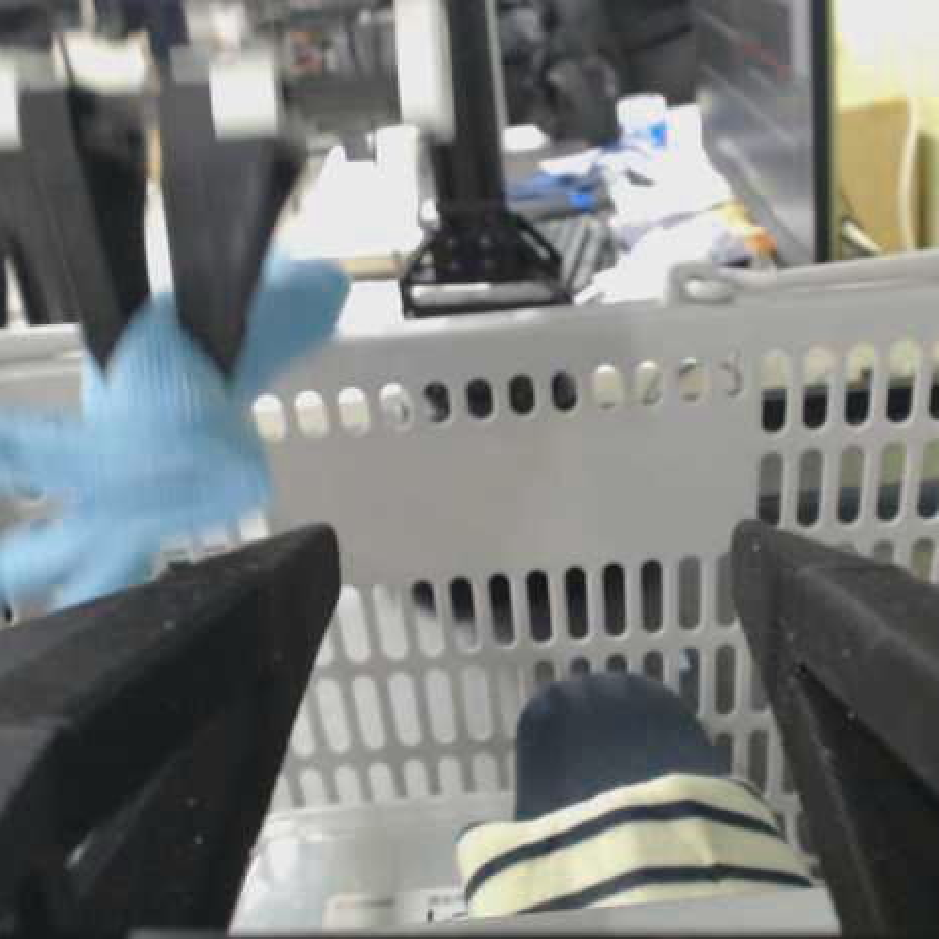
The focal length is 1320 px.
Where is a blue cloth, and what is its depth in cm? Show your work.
Location: (159, 465)
Edges: (117, 343), (218, 524)
Apparent size = √((218 − 117)² + (524 − 343)²) = 207 px
True size ≈ 4.4 cm
Depth = focal length × true size / apparent size = 1320 × 4.4 / 207 = 28.1 cm
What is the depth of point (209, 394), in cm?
28.0
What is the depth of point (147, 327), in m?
0.28
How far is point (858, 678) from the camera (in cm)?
11.1
